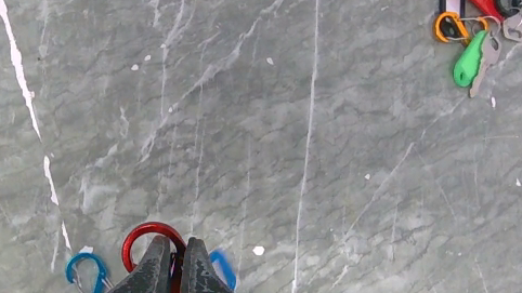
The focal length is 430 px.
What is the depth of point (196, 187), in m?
0.279
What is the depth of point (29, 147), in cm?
25.9
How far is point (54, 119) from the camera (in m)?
0.262
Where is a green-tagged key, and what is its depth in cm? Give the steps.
Location: (467, 66)
Endpoints: (457, 84), (487, 34)
Apparent size = √((487 - 457)² + (84 - 34)²) = 58 px
Real size ≈ 4.5 cm
Depth = focal length · real size / apparent size = 430 · 4.5 / 58 = 33.4 cm
